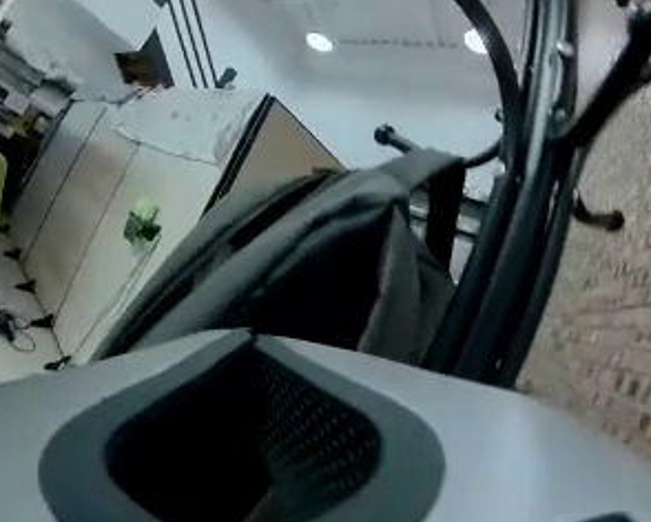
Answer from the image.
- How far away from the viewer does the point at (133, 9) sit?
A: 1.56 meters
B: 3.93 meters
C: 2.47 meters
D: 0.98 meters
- C
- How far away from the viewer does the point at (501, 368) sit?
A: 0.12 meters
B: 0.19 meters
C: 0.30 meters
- B
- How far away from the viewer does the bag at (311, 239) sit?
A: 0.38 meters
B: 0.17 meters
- B
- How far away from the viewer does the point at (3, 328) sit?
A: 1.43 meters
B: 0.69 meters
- A
